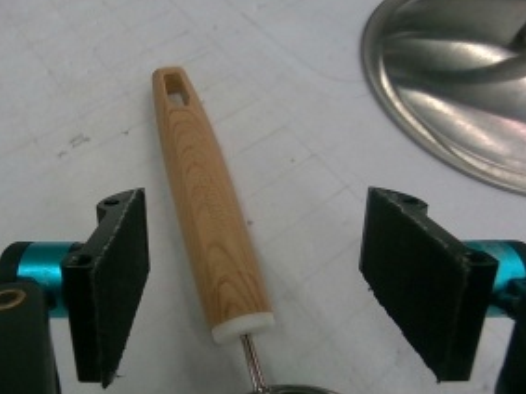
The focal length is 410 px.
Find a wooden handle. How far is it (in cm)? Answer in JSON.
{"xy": [231, 288], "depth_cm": 12.4}
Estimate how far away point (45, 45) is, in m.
0.21
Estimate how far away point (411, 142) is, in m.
0.18
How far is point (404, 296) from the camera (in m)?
0.08
